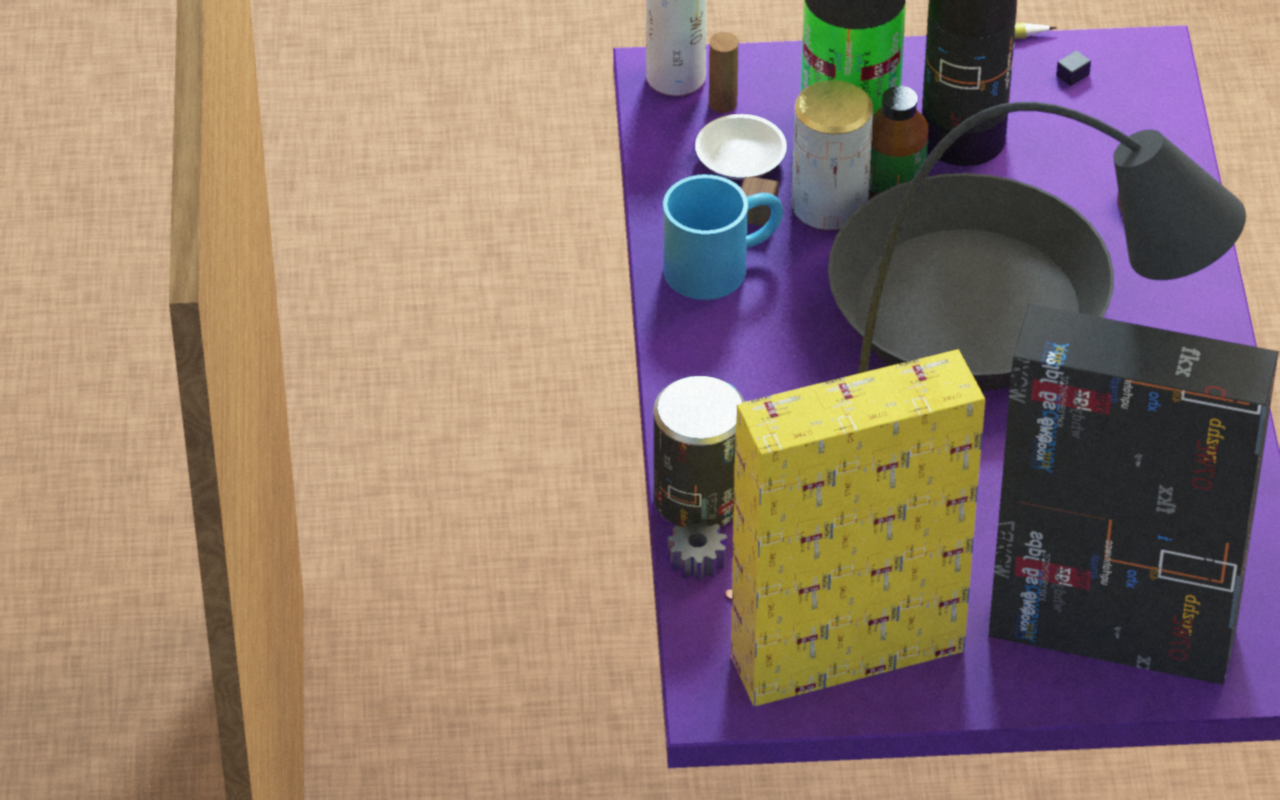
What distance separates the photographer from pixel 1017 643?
3.38 meters

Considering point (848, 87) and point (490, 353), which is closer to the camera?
point (848, 87)

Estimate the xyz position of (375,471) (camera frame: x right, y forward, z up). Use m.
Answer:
(-0.278, 4.511, -0.075)

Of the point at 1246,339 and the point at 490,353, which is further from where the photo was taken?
the point at 490,353

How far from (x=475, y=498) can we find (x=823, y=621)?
123.8 cm

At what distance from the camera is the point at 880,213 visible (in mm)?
3667

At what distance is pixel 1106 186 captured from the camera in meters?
3.74

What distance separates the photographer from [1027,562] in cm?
330.9

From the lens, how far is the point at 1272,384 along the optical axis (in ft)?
10.36

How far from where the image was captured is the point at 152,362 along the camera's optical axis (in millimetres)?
4621

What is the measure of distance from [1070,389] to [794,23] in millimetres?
1890

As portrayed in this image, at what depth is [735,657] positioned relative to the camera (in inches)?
132.14

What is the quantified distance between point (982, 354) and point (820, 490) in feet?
1.49

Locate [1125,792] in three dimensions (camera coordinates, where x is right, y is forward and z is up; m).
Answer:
(0.477, 4.215, -0.385)

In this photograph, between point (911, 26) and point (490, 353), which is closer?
point (490, 353)

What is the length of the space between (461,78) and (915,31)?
53.1cm

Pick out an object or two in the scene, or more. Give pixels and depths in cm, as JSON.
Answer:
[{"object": "box", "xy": [854, 526], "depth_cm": 322.0}, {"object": "can", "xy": [831, 153], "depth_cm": 362.9}]

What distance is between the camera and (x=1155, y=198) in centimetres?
314.0
